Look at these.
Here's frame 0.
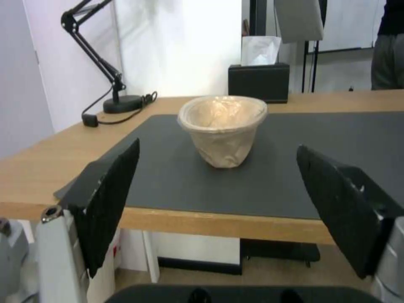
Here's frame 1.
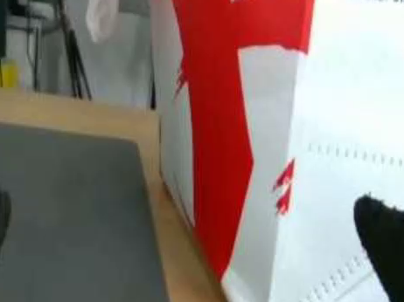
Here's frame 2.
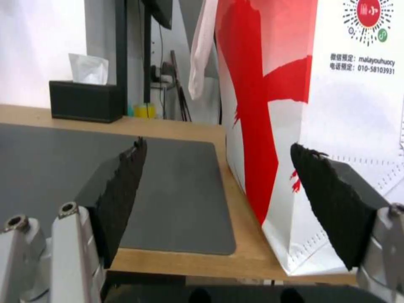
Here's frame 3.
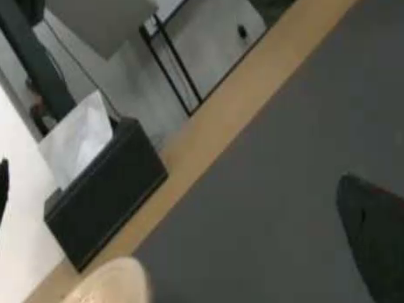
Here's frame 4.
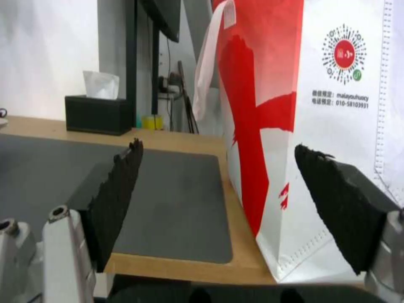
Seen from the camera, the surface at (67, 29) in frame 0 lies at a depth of 27.5 in.
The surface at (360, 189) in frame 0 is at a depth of 3.3 in.
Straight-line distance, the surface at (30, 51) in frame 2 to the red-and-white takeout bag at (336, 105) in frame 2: 40.9 in.
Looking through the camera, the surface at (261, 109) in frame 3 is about 25.2 in away.
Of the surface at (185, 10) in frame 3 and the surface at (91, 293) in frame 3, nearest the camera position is the surface at (91, 293) in frame 3.
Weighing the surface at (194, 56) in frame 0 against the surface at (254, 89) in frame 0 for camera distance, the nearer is the surface at (254, 89) in frame 0.
